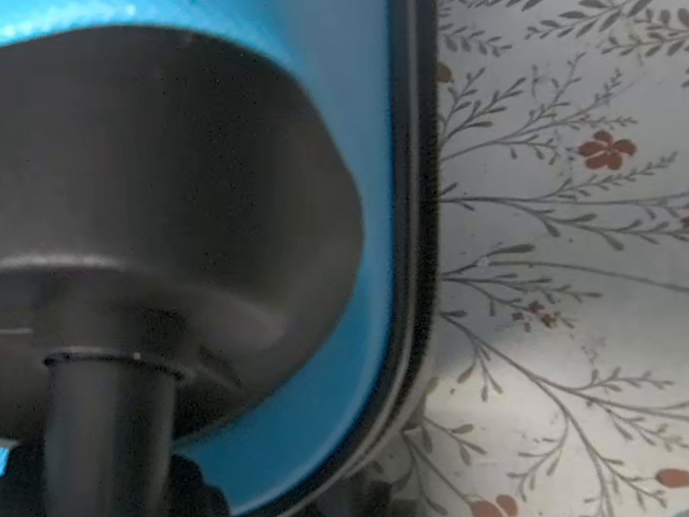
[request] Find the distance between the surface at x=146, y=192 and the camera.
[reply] Depth: 0.068 metres.
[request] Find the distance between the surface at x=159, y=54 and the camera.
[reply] Depth: 0.071 metres.
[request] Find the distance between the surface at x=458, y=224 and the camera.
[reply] Depth: 0.287 metres.
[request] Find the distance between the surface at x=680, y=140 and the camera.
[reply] Depth: 0.281 metres.
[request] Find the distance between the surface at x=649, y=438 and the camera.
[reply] Depth: 0.257 metres.
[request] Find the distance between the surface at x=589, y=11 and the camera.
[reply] Depth: 0.299 metres.
